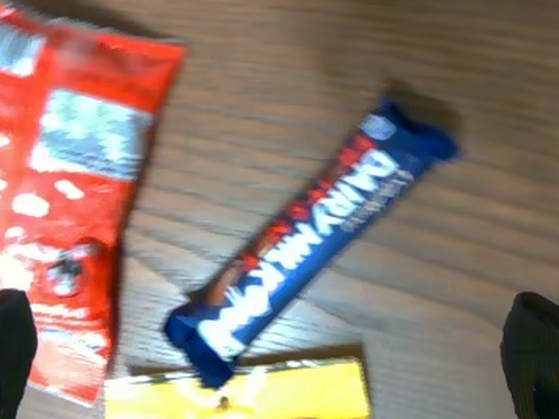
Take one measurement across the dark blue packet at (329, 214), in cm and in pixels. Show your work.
Physical size ≈ 14.0 cm
Edges: (188, 353), (423, 123)
Size in the image = √((423 - 188)² + (353 - 123)²) = 329 px
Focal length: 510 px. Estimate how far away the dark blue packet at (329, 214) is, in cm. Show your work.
Depth = focal length × physical size / size in the image = 510 × 14.0 / 329 = 21.7 cm
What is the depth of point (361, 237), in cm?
22.4
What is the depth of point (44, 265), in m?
0.215
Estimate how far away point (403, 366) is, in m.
0.220
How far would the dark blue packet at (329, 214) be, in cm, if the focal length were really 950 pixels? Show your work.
Depth = focal length × physical size / size in the image = 950 × 14.0 / 329 = 40.4 cm
